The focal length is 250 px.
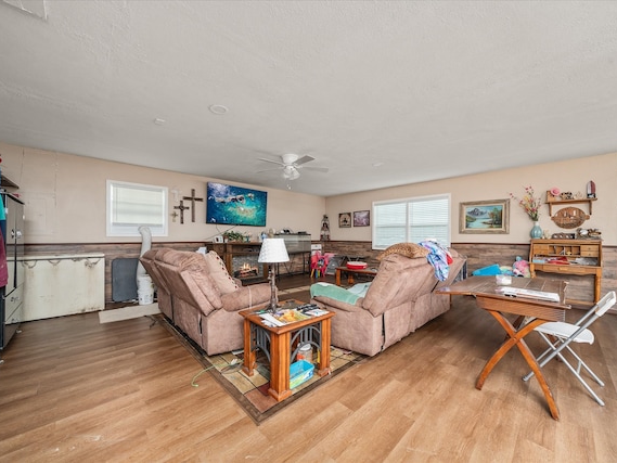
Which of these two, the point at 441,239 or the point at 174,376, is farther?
the point at 441,239

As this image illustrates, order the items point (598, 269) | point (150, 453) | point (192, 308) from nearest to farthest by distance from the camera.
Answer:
point (150, 453) < point (192, 308) < point (598, 269)

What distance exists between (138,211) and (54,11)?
392 centimetres

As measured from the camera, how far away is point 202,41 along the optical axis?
1720 mm

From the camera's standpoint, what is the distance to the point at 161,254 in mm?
2831

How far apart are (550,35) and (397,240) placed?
532 centimetres

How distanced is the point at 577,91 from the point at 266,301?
11.7 ft

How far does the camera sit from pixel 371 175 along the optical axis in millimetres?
5525

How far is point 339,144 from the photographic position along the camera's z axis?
3.72 m

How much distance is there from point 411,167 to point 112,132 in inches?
189

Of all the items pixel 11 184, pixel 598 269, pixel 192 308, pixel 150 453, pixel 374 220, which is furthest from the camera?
pixel 374 220

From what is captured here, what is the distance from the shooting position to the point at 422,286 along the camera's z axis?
9.56 feet

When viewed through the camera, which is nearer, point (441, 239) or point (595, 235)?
point (595, 235)

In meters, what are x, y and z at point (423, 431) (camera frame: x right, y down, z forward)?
(0.71, 1.24, 1.60)

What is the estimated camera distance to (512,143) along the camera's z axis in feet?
12.1

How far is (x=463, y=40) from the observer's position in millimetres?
1741

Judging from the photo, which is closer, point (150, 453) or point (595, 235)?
point (150, 453)

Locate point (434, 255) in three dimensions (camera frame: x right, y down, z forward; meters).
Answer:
(1.36, 0.26, 2.80)

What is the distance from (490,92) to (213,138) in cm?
316

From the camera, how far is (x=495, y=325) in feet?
11.2

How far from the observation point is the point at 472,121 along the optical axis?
2987 mm

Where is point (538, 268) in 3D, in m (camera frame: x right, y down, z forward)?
(3.89, 0.63, 4.42)

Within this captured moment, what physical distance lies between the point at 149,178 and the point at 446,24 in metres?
5.19
